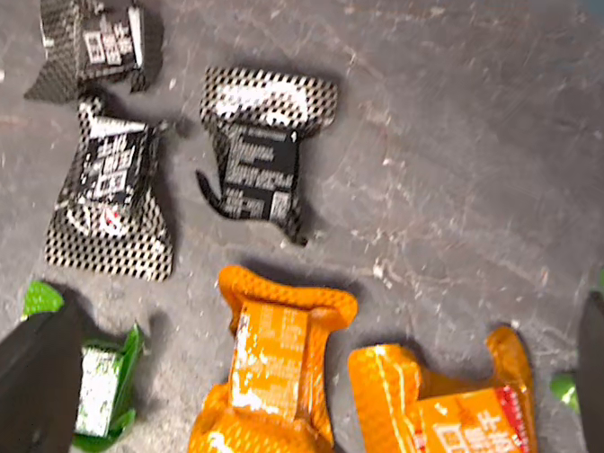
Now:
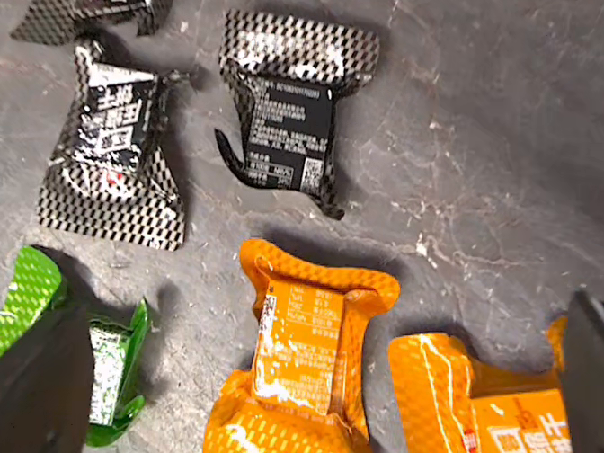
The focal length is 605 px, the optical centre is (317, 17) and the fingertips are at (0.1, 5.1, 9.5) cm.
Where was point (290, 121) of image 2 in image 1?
[260, 161]
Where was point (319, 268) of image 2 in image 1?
[287, 289]
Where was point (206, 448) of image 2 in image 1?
out of view
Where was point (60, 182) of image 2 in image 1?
[65, 223]
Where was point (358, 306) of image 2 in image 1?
[321, 322]
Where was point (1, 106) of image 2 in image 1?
[14, 158]
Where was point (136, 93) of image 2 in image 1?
[129, 141]
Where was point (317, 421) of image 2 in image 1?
[286, 427]
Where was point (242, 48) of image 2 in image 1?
[219, 100]
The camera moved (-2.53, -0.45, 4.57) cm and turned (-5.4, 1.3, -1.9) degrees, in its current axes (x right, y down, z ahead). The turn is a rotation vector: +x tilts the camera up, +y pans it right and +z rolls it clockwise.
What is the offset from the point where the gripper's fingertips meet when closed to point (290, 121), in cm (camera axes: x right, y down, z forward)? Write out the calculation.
In image 1: (260, 161)
Lens distortion: small
With the camera's turn undone = (260, 161) rotated by (5.4, -1.3, 1.9) degrees = (243, 100)
Parallax in x = 243 − 290 = -47 px
Pixels from centre = 243 − 317 = -74 px
Depth = (focal length × move right − pixels from centre × move ahead) / parallax = (605 × (-2.53) − (-74) × 4.57) / (-47) = (-1530.65 − (-338.18)) / (-47) = -1192.47 / (-47) = 25.4 cm
Right of the camera ≈ -1.1 cm
Down from the camera ≈ 4.0 cm
Offset = (right, down, depth) − fingertips = (-1.1, 4.0, 25.4) − (0.1, 5.1, 9.5) = (-1.2, -1.1, 15.9) cm
Between the fingers? no
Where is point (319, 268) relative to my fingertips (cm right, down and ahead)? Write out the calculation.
In image 1: (287, 289)
Lens distortion: small
With the camera's turn undone = (287, 289) rotated by (5.4, -1.3, 1.9) degrees = (267, 222)
Parallax in x = 267 − 319 = -52 px
Pixels from centre = 267 − 317 = -50 px
Depth = (focal length × move right − pixels from centre × move ahead) / parallax = (605 × (-2.53) − (-50) × 4.57) / (-52) = (-1530.65 − (-228.5)) / (-52) = -1302.15 / (-52) = 25.0 cm
Right of the camera ≈ 0.1 cm
Down from the camera ≈ 9.7 cm
Offset = (right, down, depth) − fingertips = (0.1, 9.7, 25.0) − (0.1, 5.1, 9.5) = (0.0, 4.6, 15.5) cm
Between the fingers? no
